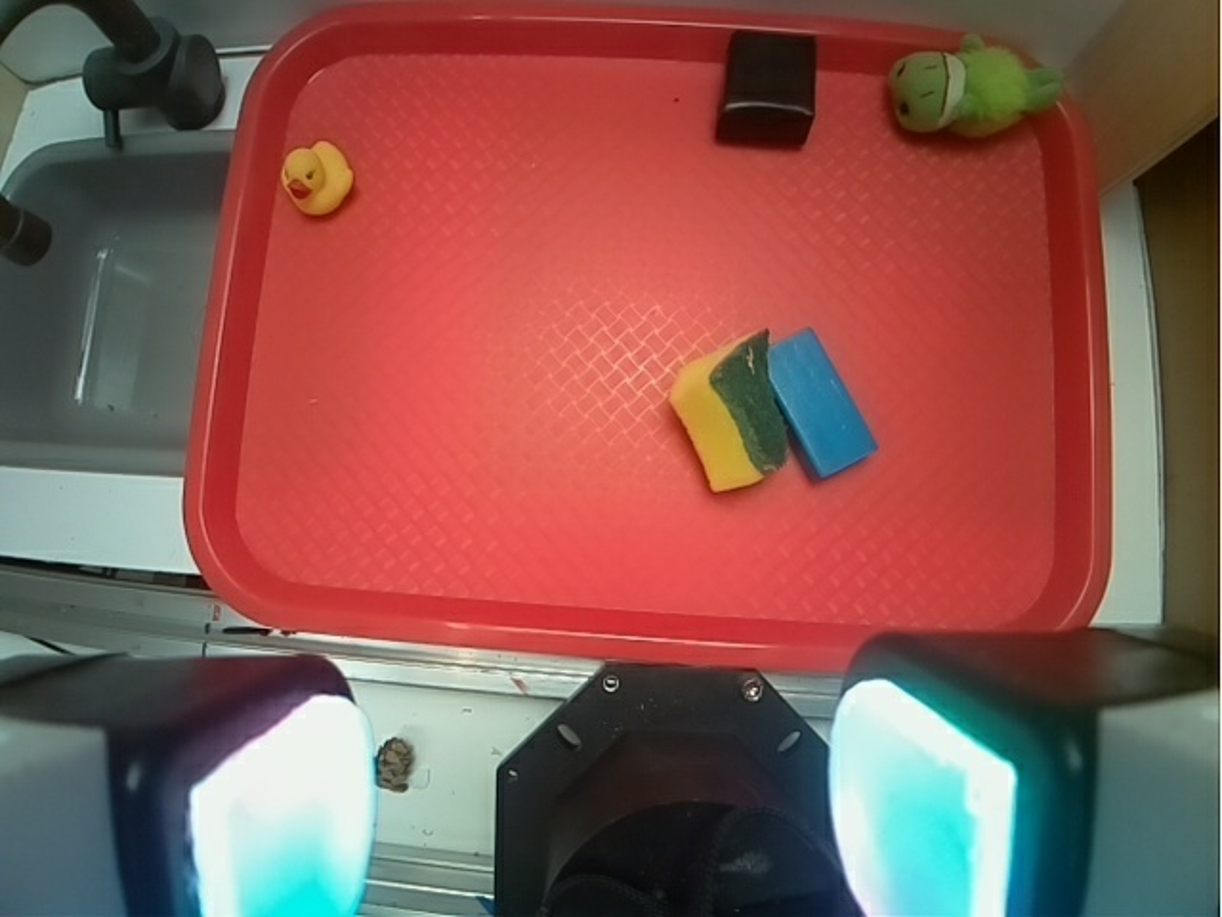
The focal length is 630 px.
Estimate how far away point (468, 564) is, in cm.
28.4
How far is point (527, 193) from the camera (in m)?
0.299
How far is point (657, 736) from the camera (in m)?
0.254
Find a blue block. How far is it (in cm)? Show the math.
Position in the image: (821, 402)
Endpoints: (784, 338), (848, 467)
Span in pixels = √((848 - 784)² + (467 - 338)²) = 144 px
Real span ≈ 6.1 cm
Depth = focal length · real span / span in pixels = 630 · 6.1 / 144 = 26.7 cm
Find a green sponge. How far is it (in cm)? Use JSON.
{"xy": [730, 413], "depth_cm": 24.6}
